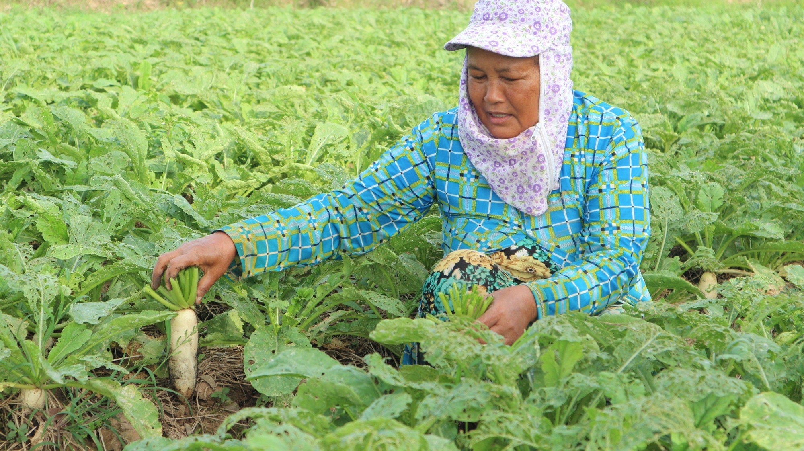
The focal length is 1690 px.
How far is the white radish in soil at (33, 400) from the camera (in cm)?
310.3
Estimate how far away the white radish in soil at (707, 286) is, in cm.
370.8
